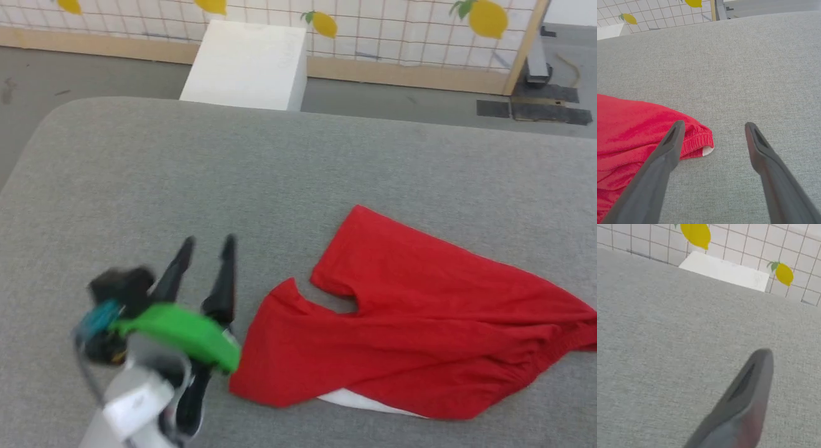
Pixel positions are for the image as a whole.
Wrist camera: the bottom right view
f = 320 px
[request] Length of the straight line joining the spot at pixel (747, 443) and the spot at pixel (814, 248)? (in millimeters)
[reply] 828 millimeters
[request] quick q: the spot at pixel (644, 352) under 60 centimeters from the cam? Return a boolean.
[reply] True
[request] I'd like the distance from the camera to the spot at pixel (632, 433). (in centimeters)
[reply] 23.1 centimeters
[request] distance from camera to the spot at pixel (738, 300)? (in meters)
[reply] 0.385 meters
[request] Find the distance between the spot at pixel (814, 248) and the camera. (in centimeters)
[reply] 82.2 centimeters
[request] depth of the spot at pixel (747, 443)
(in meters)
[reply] 0.087 meters
